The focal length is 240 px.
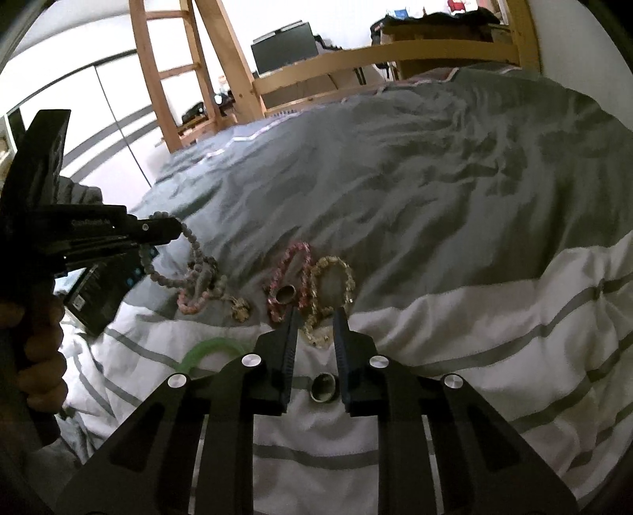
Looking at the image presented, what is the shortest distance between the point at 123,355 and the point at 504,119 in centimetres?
62.0

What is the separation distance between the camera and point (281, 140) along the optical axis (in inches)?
17.28

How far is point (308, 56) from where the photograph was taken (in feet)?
4.529

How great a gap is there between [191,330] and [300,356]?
11.5 cm

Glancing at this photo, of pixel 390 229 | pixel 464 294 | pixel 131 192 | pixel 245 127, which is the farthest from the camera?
pixel 131 192

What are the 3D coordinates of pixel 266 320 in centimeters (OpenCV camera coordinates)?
(-4.1, 5.2, 19.0)

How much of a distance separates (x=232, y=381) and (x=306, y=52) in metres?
2.032

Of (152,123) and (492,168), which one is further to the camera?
(152,123)

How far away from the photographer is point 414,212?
0.671 feet

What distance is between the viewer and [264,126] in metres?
0.551

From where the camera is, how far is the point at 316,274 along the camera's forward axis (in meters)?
0.202

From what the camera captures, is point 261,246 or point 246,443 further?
point 261,246

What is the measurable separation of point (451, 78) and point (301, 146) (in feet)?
1.278

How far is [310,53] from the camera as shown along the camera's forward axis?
1.362m

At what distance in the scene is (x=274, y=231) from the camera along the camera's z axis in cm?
26.0

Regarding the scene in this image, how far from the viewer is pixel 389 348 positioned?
5.14 inches

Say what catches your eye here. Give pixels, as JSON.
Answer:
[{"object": "pink bracelet", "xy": [291, 273]}, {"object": "yellow bracelet", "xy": [332, 285]}, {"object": "metal ring", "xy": [323, 387]}]

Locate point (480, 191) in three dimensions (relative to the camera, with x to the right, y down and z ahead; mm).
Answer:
(158, -62, 192)
